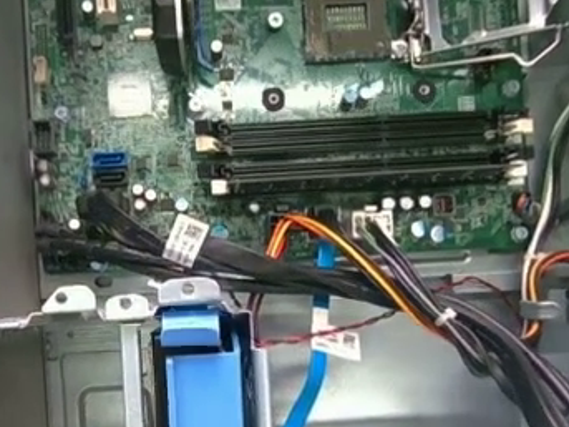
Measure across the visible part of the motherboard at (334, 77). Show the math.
Physical size: about 24.3 cm
Edges: (29, 77), (523, 77)
Size in pixels = 523 - 29 = 494 px
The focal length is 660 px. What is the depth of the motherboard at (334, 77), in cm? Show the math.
Depth = focal length * physical size / size in pixels = 660 * 24.3 / 494 = 32.5 cm
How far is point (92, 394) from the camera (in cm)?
34.0
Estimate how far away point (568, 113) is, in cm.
31.6
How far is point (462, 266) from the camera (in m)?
0.330
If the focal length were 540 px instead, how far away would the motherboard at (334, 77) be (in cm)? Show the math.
Depth = focal length * physical size / size in pixels = 540 * 24.3 / 494 = 26.6 cm
